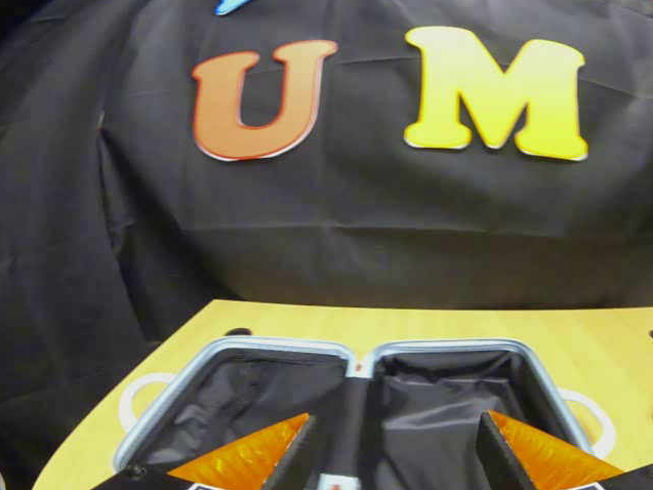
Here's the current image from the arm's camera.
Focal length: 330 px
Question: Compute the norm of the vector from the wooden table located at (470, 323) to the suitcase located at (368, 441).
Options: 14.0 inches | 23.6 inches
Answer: 14.0 inches

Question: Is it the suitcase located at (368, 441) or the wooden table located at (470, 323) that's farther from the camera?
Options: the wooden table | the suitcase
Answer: the wooden table

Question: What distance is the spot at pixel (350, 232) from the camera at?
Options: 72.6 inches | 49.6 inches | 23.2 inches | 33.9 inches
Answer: 23.2 inches

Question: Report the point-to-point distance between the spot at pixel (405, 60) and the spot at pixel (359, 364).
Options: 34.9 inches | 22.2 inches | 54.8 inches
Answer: 22.2 inches

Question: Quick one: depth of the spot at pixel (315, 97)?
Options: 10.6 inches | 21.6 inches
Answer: 21.6 inches

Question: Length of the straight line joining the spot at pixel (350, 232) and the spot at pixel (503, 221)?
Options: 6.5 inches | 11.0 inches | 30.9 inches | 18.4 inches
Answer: 11.0 inches

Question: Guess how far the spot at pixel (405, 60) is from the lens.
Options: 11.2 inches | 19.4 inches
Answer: 19.4 inches

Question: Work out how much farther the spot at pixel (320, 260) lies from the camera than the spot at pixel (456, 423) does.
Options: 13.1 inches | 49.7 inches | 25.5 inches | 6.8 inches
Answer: 13.1 inches

